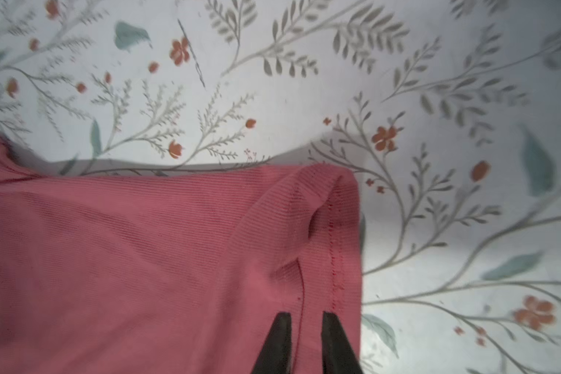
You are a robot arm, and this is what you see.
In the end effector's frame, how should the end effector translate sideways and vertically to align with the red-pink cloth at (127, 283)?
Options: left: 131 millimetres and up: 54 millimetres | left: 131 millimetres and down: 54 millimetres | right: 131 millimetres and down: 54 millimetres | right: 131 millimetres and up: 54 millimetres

left: 131 millimetres and down: 54 millimetres

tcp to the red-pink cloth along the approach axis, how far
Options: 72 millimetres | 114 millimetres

72 millimetres

